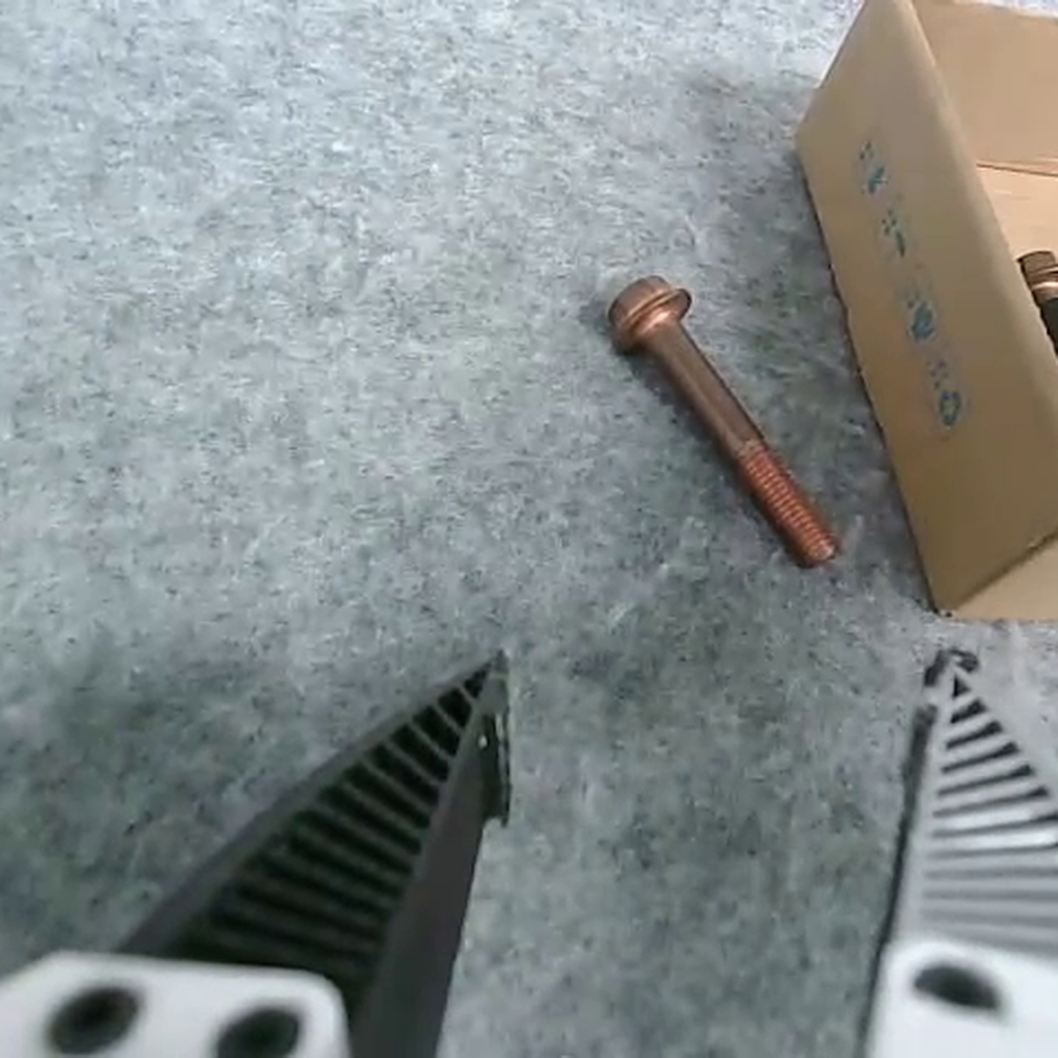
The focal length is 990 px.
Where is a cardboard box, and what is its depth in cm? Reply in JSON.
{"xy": [922, 331], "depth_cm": 23.4}
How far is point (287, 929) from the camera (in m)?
0.09
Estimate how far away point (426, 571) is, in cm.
19.9
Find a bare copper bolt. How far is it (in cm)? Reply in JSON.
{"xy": [724, 422], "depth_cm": 22.9}
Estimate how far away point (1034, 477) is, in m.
0.19
